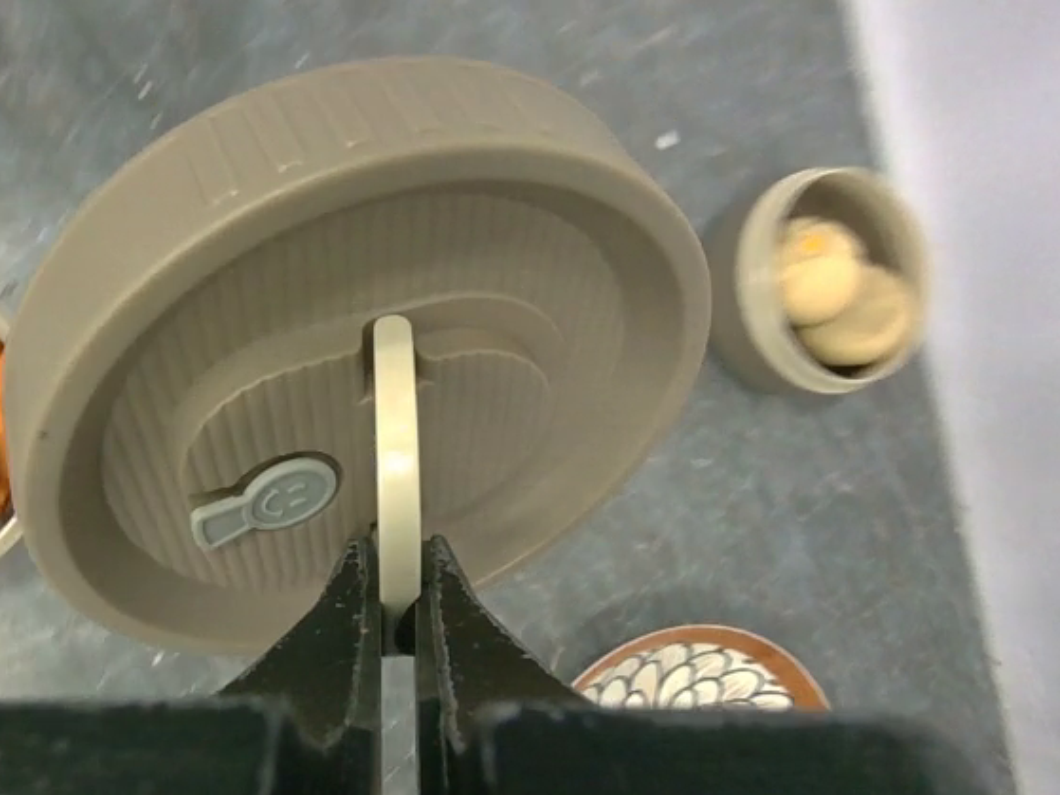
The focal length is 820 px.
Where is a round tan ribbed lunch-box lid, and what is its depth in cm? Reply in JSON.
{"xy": [412, 188], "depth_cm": 10.7}
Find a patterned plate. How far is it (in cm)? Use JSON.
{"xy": [691, 665], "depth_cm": 42.0}
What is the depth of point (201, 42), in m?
0.360
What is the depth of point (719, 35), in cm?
45.2
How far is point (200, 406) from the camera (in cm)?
13.1
